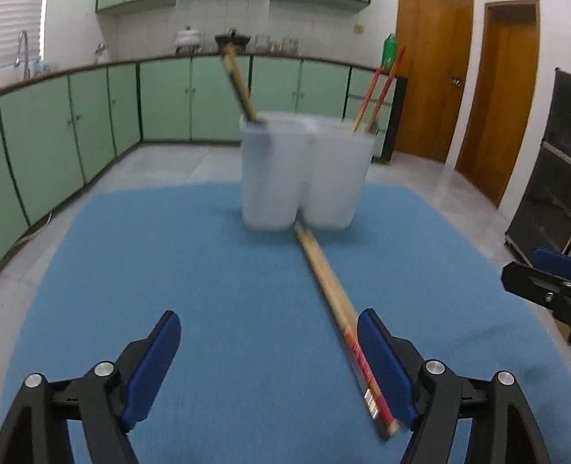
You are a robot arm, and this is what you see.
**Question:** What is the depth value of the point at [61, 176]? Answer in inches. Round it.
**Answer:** about 43 inches

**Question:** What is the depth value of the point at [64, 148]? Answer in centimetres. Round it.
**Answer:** about 106 centimetres

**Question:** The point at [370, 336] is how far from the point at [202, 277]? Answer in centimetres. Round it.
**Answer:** about 18 centimetres

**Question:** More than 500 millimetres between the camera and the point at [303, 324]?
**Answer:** no

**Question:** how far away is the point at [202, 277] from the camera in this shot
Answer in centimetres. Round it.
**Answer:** about 24 centimetres

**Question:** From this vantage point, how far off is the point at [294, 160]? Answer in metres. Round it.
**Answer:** about 0.27 metres

